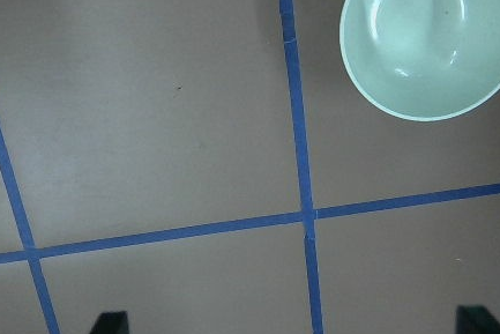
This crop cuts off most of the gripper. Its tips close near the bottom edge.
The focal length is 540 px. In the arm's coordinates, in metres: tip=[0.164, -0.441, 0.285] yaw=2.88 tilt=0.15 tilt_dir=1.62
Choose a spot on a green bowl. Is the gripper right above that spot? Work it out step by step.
Green bowl: at (435, 22)
Spot straight below the gripper: (247, 110)
Offset right in the image ≈ 0.150 m
Offset up in the image ≈ 0.068 m
Image right, in the arm's axes = (cos(yaw), sin(yaw)) = (cos(2.88), sin(2.88)) = (-0.966, 0.259)
Image up, in the arm's axes = (-sin(yaw), cos(yaw)) = (-0.259, -0.966)
Move = offset right × image right + offset up × image up = 0.150 × (-0.966, 0.259) + 0.068 × (-0.259, -0.966) = (-0.163, -0.027) m
Goal = tip + move = (0.164, -0.441) + (-0.163, -0.027) = (0.001, -0.468) m
Distance to move = √((-0.163)² + (-0.027)²) = 0.165 m
Lined up (within 0.02 m)? 0.165 ≥ 0.02, so no
